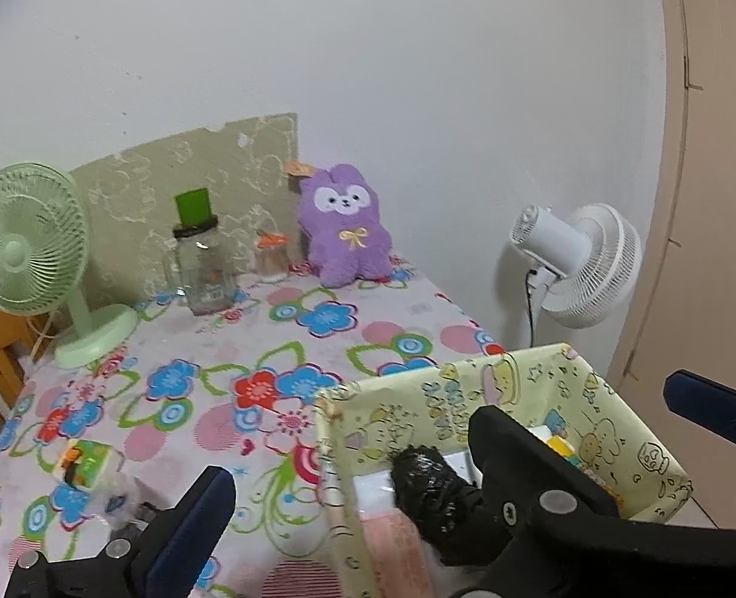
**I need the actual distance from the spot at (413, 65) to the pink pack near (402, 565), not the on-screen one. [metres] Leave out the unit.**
0.748

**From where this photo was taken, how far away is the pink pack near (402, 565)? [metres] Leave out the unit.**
0.189

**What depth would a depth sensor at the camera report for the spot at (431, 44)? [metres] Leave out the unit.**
0.596

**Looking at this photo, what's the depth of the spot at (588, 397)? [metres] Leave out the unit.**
0.224

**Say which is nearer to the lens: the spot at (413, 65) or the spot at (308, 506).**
spot at (308, 506)

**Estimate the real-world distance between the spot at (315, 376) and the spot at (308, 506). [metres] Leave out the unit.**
0.162

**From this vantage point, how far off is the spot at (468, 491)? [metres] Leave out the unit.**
0.206

